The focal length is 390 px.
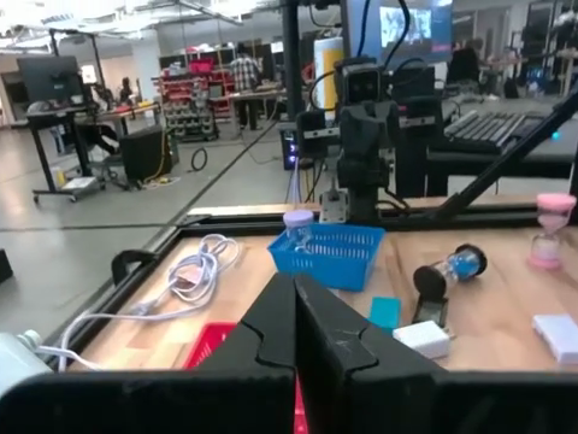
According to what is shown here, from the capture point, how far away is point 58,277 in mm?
2422

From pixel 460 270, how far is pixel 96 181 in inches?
169.84

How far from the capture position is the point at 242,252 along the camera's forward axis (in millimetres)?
702

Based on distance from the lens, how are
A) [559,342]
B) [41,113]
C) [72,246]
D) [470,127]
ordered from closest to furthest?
1. [559,342]
2. [470,127]
3. [72,246]
4. [41,113]

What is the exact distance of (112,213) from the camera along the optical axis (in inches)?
136.36

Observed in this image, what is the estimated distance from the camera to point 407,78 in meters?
1.225

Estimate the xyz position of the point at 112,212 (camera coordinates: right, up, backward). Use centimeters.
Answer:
(-163.9, 4.0, -349.8)

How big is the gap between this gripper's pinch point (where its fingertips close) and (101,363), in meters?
0.434

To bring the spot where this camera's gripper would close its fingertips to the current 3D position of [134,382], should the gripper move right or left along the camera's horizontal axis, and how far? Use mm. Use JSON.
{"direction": "left", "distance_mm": 16}

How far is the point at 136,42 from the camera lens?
4844 mm

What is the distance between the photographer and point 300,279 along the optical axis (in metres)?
0.102

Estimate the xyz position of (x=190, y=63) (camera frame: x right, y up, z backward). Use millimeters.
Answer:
(-1264, 1968, -4919)

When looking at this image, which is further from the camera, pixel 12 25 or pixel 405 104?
pixel 12 25

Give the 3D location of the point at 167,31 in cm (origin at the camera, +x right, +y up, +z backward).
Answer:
(-154.6, 235.4, -485.7)

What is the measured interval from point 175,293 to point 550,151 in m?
0.863

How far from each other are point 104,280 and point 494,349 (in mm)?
2376

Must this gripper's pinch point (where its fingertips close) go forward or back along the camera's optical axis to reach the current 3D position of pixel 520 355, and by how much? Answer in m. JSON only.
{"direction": "forward", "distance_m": 0.311}

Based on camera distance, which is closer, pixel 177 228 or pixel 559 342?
pixel 559 342

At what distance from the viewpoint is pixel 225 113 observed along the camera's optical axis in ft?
17.998

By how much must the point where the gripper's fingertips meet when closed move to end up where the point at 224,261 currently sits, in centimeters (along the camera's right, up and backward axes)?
(-11.4, -5.6, -55.8)

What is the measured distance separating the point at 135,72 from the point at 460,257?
5.307 meters

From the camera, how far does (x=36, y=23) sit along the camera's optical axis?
446.9cm

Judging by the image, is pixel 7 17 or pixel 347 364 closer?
pixel 347 364

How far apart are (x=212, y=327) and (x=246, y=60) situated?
16.599ft

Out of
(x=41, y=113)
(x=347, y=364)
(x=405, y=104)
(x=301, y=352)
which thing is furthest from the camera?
(x=41, y=113)

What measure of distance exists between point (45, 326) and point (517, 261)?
216.3 centimetres

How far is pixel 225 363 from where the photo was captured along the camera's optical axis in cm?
5.9
